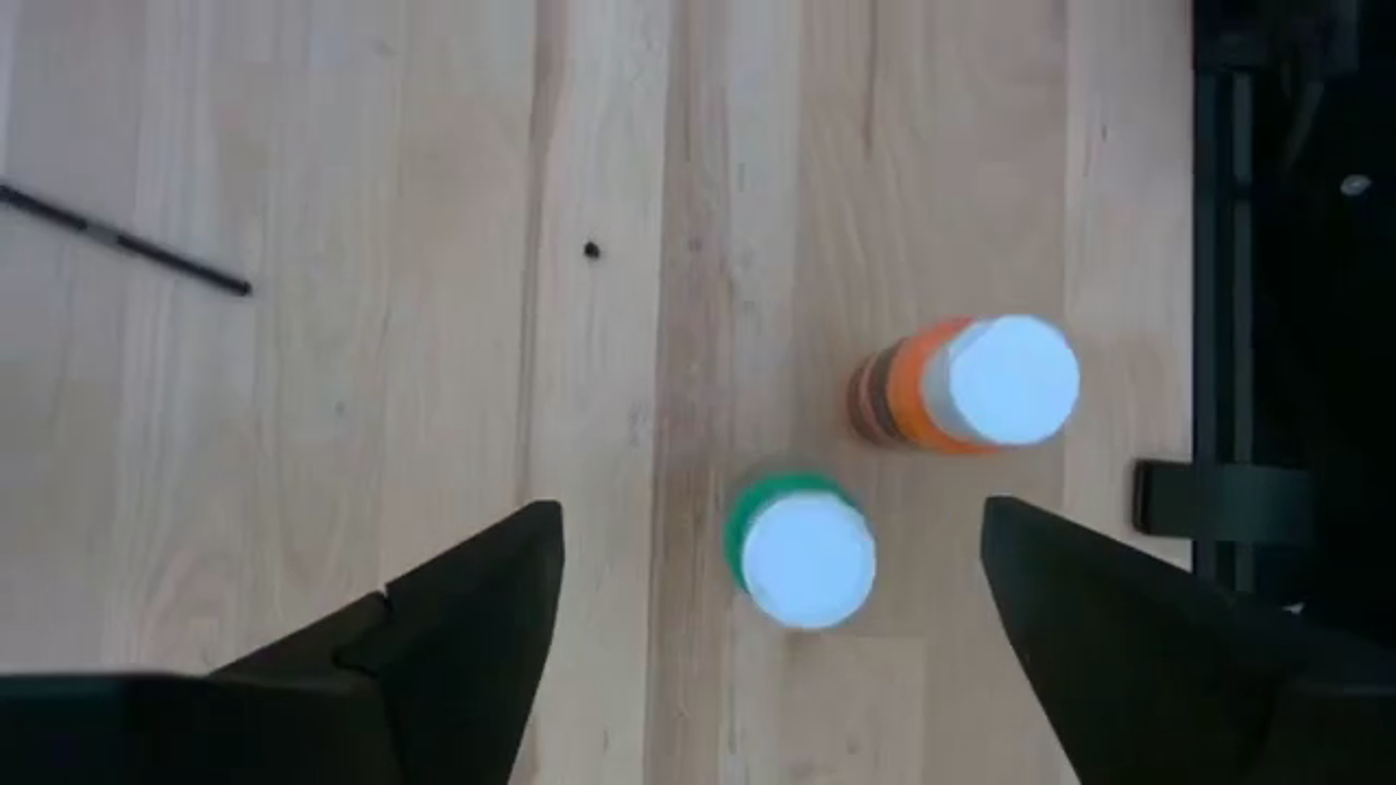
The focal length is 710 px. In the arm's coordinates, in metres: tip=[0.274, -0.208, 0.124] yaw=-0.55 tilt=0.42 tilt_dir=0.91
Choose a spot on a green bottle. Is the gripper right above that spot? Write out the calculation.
Green bottle: pixel (801, 552)
Where the gripper would land: (717, 481)
Gap right in the image ≈ 0.011 m
Gap up in the image ≈ -0.010 m
Image right, in the arm's axes = (cos(yaw), sin(yaw)) = (cos(-0.55), sin(-0.55)) = (0.853, -0.523)
Image up, in the arm's axes = (-sin(yaw), cos(yaw)) = (0.523, 0.853)
Move = gap right × image right + gap up × image up = 0.011 × (0.853, -0.523) + (-0.010) × (0.523, 0.853) = (0.004, -0.014) m
Goal = tip + move = (0.274, -0.208) + (0.004, -0.014) = (0.278, -0.222) m
Distance to move = √(0.004² + (-0.014)²) = 0.015 m
Lined up (within 0.02 m)? 0.015 < 0.02, so yes
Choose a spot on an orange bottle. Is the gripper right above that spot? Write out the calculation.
Orange bottle: pixel (960, 389)
Where the gripper would land: (717, 481)
Gap right in the image ≈ 0.042 m
Gap up in the image ≈ 0.023 m
Image right, in the arm's axes = (cos(yaw), sin(yaw)) = (cos(-0.55), sin(-0.55)) = (0.853, -0.523)
Image up, in the arm's axes = (-sin(yaw), cos(yaw)) = (0.523, 0.853)
Move = gap right × image right + gap up × image up = 0.042 × (0.853, -0.523) + 0.023 × (0.523, 0.853) = (0.048, -0.002) m
Goal = tip + move = (0.274, -0.208) + (0.048, -0.002) = (0.322, -0.210) m
Distance to move = √(0.048² + (-0.002)²) = 0.048 m
Lined up (within 0.02 m)? 0.048 ≥ 0.02, so no
